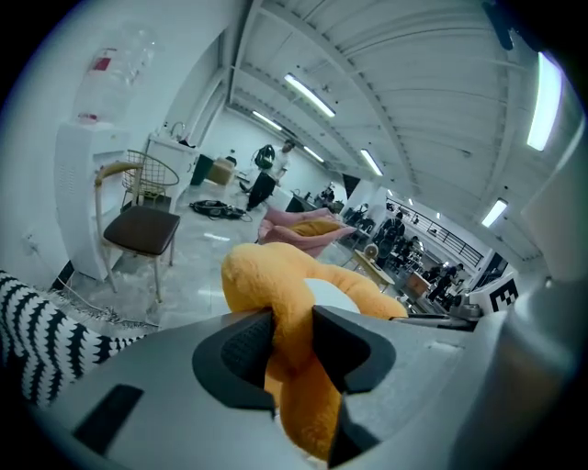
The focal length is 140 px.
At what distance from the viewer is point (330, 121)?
3201 millimetres

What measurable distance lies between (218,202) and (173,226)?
5.052 ft

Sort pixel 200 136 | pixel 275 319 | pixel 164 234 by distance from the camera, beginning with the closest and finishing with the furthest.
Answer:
pixel 275 319
pixel 164 234
pixel 200 136

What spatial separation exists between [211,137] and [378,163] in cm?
602.5

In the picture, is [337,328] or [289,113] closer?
[337,328]

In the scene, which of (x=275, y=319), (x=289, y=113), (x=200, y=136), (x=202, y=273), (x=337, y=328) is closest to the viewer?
(x=337, y=328)

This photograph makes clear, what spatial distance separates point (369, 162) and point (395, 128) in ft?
4.791

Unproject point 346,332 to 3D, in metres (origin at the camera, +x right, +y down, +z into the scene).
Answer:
(0.030, 0.055, 0.068)

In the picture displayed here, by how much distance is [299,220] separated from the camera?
1504mm

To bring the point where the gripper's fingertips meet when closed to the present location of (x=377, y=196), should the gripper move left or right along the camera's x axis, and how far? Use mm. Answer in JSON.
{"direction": "right", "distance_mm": 3217}

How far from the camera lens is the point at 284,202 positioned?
3.895m

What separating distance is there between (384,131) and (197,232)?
357.9 cm

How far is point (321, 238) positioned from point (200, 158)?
8.973ft

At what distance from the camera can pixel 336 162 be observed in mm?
5589

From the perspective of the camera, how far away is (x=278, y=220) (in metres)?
1.450

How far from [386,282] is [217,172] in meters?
4.727

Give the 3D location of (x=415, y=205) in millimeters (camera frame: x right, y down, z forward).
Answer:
(4523, -1198, 4130)

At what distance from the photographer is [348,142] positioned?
381.5 cm

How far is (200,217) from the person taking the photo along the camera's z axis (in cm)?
168.2

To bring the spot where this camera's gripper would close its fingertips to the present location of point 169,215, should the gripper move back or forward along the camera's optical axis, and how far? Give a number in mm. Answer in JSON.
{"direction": "forward", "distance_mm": 601}

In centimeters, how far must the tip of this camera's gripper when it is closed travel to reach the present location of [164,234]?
82.9

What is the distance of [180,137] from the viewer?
1400mm

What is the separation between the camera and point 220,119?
155.59 inches

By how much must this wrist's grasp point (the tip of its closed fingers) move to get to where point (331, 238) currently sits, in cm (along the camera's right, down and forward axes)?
(29.9, -4.6, 100.8)

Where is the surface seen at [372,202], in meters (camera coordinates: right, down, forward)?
(3.043, -1.353, 4.882)

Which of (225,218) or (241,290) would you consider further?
(225,218)

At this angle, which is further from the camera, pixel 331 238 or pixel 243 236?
pixel 243 236
